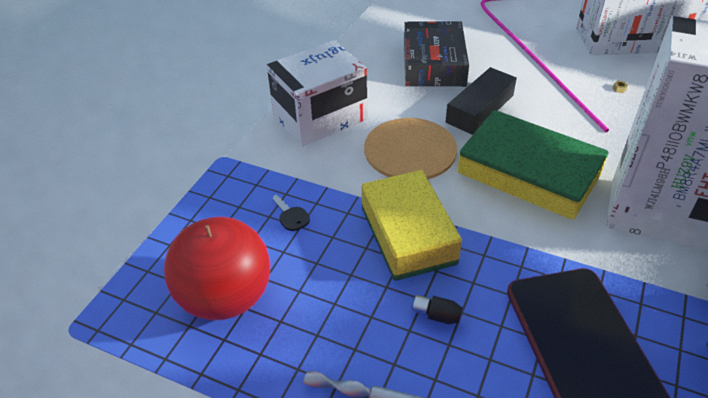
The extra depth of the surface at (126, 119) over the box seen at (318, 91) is 43.7 inches.
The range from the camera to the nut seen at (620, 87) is 26.8 inches.
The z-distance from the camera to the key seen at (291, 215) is 22.1 inches.
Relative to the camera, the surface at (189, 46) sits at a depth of 77.0 inches.
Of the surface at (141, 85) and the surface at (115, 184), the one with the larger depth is the surface at (141, 85).
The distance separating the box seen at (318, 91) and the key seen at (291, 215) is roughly 4.8 inches.
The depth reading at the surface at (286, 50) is 76.0 inches.
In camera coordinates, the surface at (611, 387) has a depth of 17.2 inches.
